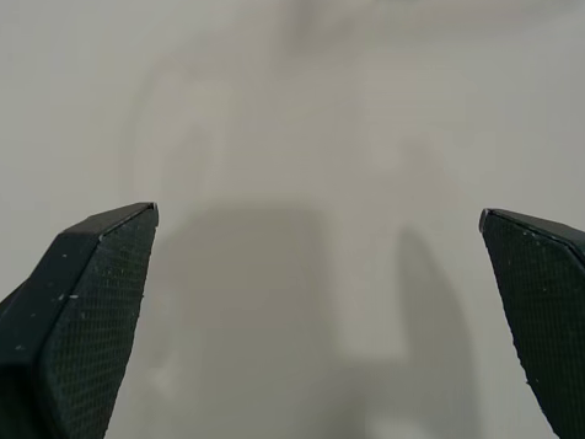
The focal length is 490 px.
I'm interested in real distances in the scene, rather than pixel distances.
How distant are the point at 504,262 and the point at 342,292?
0.224ft

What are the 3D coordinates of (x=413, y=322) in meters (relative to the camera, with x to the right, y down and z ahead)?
(0.036, 0.030, 0.145)

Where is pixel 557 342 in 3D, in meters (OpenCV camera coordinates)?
(0.042, 0.019, 0.078)

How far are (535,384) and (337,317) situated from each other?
0.074 m

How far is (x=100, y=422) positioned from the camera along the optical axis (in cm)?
7.4

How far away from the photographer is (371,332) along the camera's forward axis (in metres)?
0.148

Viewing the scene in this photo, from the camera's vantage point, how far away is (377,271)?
0.514ft

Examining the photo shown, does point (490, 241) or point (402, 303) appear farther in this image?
point (402, 303)

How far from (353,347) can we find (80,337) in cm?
9.6

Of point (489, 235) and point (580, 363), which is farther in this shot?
point (489, 235)

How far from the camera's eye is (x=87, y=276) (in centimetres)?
6.9

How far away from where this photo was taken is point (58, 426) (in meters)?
0.063

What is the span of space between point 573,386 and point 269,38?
198mm

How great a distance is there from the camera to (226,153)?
202 mm

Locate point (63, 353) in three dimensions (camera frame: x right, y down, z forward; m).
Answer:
(-0.030, 0.017, 0.063)

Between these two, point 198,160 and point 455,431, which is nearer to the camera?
point 455,431

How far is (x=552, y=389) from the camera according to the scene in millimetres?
79

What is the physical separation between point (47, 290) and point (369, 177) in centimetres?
12.6

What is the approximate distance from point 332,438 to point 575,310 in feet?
0.280

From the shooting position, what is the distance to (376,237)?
6.38 inches

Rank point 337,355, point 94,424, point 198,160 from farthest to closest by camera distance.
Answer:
point 198,160, point 337,355, point 94,424

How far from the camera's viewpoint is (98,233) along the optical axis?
0.076 metres

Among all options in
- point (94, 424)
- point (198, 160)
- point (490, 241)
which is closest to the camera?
point (94, 424)
